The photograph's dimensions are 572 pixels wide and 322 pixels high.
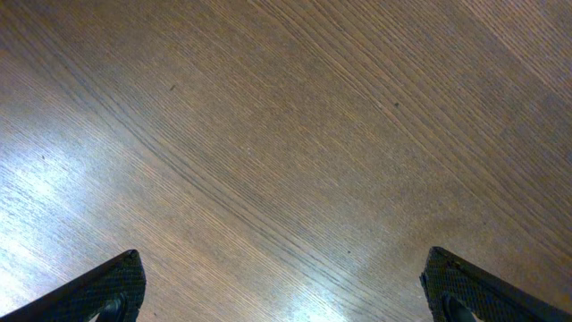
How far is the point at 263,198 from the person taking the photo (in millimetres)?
278

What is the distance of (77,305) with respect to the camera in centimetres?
6.6

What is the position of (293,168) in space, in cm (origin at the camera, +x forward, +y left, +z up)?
(27.0, -0.6, -0.6)

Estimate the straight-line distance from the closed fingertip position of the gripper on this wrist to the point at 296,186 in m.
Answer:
0.179

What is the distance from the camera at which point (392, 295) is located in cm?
29.4

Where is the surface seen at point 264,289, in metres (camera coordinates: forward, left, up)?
(0.301, 0.024, -0.133)

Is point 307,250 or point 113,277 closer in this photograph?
point 113,277

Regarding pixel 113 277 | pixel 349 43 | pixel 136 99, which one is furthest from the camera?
pixel 136 99

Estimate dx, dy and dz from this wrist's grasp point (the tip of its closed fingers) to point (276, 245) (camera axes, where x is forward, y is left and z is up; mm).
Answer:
(194, 9, -50)

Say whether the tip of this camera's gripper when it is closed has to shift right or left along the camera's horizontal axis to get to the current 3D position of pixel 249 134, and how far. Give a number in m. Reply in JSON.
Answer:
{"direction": "left", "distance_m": 0.033}

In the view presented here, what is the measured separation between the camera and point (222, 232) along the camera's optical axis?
0.949ft

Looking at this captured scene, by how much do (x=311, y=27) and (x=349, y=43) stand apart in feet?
0.114

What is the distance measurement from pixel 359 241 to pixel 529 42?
0.724 feet

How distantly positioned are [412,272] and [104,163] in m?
0.321

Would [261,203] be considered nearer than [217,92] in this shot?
No

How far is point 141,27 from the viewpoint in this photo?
249 mm

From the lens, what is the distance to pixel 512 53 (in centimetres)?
23.6

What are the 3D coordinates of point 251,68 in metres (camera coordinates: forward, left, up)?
(0.251, 0.031, 0.081)

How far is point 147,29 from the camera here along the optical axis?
0.818 ft

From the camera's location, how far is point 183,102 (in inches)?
10.30

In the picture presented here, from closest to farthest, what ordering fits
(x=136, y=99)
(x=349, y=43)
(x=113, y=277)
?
(x=113, y=277)
(x=349, y=43)
(x=136, y=99)

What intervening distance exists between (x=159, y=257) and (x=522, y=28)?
0.389 metres

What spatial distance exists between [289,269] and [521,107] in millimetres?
257

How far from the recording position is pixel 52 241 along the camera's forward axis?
30.4 cm

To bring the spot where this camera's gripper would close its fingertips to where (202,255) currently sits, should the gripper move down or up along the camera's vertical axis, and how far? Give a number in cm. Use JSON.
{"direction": "down", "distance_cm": 6.2}

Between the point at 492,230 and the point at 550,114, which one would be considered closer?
the point at 550,114

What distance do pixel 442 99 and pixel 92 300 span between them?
0.268m
